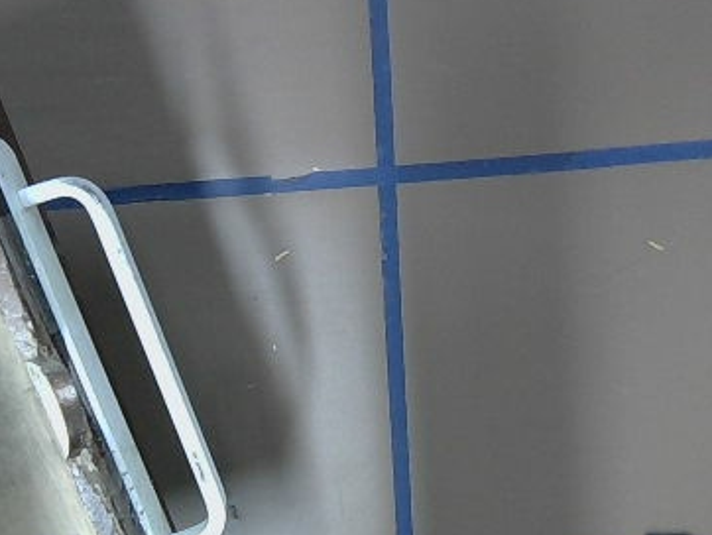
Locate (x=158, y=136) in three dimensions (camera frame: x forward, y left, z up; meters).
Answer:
(0.498, 0.107, 0.071)

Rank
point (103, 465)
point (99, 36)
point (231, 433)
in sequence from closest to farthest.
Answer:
point (103, 465)
point (99, 36)
point (231, 433)

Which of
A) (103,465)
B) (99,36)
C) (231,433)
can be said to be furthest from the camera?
(231,433)

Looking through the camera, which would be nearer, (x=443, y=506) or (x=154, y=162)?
(x=154, y=162)

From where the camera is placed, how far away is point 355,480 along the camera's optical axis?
0.533m

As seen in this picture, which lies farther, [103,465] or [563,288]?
[563,288]

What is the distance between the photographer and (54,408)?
0.331 meters

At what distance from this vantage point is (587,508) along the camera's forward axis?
541 mm

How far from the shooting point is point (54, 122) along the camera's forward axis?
19.46 inches

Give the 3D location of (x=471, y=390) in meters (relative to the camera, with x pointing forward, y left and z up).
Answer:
(0.527, -0.065, -0.070)

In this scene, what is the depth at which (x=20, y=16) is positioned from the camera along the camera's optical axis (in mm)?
485

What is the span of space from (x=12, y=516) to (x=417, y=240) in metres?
0.257

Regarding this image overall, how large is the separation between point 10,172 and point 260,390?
0.723 feet

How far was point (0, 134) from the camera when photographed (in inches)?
14.60

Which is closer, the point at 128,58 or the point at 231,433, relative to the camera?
the point at 128,58

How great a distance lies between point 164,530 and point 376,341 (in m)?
0.188

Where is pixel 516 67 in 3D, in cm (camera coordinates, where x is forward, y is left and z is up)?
(49.9, -8.4, 10.5)

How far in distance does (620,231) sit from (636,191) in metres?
0.022

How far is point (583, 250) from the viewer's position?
1.693ft

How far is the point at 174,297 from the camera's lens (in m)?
0.512

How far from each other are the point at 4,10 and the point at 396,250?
24.5cm

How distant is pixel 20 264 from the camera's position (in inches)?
13.06

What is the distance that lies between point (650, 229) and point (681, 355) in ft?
0.245
